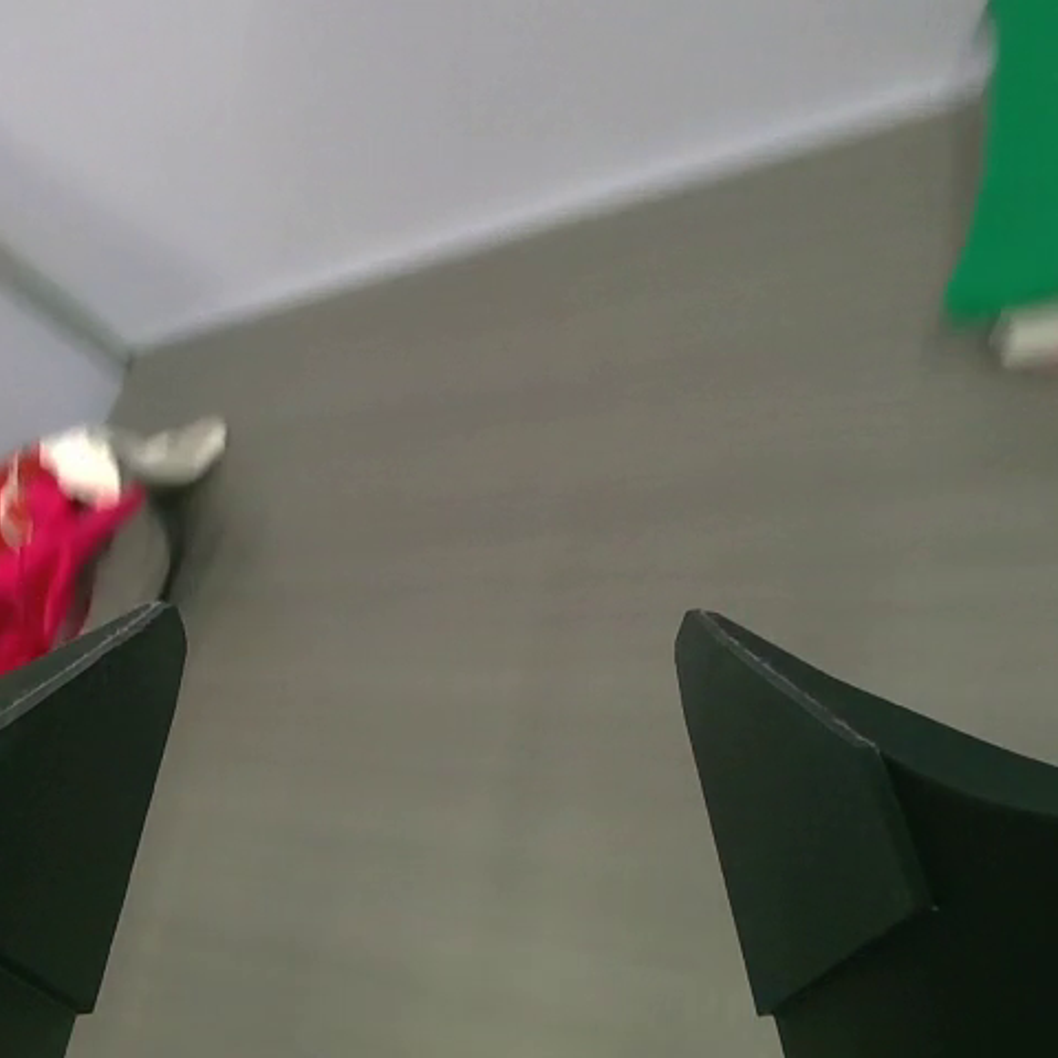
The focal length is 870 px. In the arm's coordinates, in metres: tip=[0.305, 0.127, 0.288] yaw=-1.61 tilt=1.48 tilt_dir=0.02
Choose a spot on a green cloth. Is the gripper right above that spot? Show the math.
Green cloth: at (1056, 230)
Where the gripper would land: (823, 899)
Error right in the picture ≈ 0.161 m
Error up in the picture ≈ 0.230 m
Picture right, in the arm's axes = (cos(yaw), sin(yaw)) = (cos(-1.61), sin(-1.61)) = (-0.039, -0.999)
Picture up, in the arm's axes = (-sin(yaw), cos(yaw)) = (0.999, -0.039)
Move = error right · picture right + error up · picture up = 0.161 · (-0.039, -0.999) + 0.230 · (0.999, -0.039) = (0.223, -0.170) m
Goal = tip + move = (0.305, 0.127) + (0.223, -0.170) = (0.528, -0.043) m
Distance to move = √(0.223² + (-0.170)²) = 0.280 m
Lined up (within 0.02 m)? 0.280 ≥ 0.02, so no
